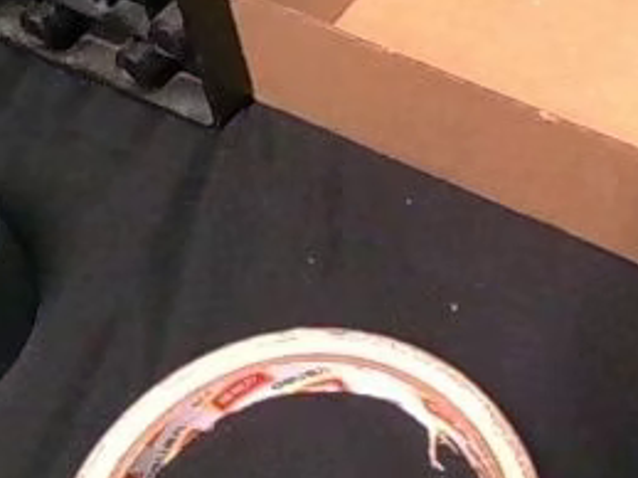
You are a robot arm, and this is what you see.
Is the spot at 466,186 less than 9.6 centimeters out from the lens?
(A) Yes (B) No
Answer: (B)
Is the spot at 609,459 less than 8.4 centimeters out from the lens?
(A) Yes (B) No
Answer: (B)
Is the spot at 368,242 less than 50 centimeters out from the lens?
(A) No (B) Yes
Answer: (B)
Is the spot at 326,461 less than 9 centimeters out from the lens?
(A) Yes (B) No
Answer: (B)
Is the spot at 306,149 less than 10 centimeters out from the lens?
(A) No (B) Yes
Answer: (A)
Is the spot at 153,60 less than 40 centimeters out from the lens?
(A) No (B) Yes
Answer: (B)
